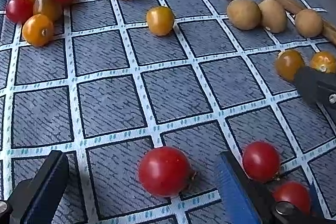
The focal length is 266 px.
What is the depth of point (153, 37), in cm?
18.5
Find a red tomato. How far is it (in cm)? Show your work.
Position in the image: (163, 171)
Edge pixels: (147, 192), (182, 152)
Size in pixels = √((182 − 147)² + (192 − 152)²) = 53 px
True size ≈ 2.3 cm
Distance = focal length × true size ÷ size in pixels = 266 × 2.3 ÷ 53 = 11.5 cm
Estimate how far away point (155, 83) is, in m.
0.159
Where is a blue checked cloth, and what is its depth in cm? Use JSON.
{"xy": [94, 84], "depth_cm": 15.6}
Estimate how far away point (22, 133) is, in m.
0.132
